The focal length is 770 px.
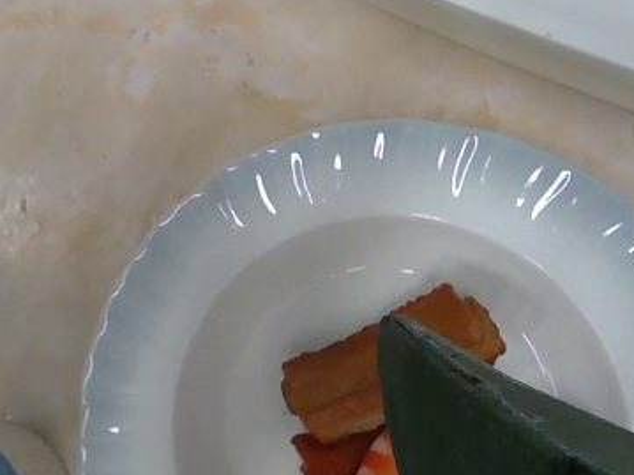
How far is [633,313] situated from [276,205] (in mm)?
117

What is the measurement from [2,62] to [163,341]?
0.15 metres

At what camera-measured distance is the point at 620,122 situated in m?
0.30

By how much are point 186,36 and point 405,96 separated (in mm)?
93

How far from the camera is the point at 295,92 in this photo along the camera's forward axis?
1.017 feet

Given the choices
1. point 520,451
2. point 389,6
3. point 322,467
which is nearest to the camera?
point 520,451

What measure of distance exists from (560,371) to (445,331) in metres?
0.04

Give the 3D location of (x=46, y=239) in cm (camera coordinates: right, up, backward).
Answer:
(-11.4, -0.1, -30.8)

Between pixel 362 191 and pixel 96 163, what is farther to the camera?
pixel 96 163

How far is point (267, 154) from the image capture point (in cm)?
26.7

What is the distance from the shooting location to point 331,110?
1.012 feet

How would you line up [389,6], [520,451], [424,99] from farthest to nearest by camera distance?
[424,99] → [389,6] → [520,451]

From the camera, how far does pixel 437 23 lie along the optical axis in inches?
11.08

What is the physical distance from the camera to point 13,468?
0.841ft

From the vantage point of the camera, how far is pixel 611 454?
0.09m

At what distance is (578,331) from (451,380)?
163 mm

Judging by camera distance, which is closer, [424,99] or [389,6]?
[389,6]

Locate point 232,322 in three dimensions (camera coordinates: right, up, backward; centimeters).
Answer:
(-3.1, -3.1, -27.6)

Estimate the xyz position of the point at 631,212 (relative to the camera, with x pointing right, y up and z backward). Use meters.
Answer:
(0.096, 0.008, -0.257)

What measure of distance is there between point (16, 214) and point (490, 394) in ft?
0.83

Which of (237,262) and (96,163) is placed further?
(96,163)

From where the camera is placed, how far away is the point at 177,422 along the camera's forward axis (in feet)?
0.87

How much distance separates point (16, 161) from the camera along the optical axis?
0.31m
